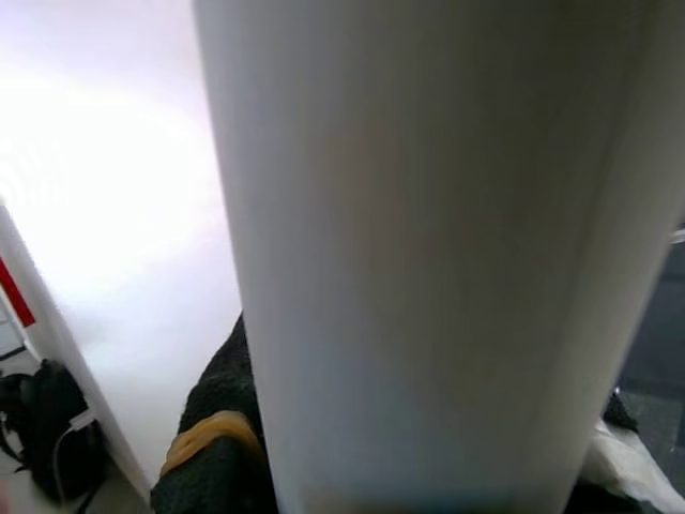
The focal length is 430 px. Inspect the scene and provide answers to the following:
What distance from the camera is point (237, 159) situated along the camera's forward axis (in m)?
0.06

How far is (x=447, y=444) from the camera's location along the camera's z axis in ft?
0.20

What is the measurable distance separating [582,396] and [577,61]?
47 millimetres

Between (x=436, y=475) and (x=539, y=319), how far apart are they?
2.8 centimetres

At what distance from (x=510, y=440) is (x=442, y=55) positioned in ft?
0.17

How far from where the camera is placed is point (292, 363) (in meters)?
0.06

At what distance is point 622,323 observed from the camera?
6.1cm

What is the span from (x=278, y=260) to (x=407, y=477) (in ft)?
0.12

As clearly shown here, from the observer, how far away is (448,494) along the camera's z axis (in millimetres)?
62

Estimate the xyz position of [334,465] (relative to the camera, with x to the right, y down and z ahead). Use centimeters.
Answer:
(-0.1, 3.1, 6.3)

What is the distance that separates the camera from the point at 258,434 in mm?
73

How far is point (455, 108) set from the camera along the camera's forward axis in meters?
0.04

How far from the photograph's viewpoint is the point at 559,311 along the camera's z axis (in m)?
0.05

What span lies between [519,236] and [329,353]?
2.8 cm

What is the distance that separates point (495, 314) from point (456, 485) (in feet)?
0.09

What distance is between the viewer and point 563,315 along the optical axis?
5.3 centimetres

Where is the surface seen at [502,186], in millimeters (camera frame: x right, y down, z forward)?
(17, -7, 46)

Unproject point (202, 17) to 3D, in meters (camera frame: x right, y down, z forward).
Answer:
(-0.017, -0.028, 0.052)
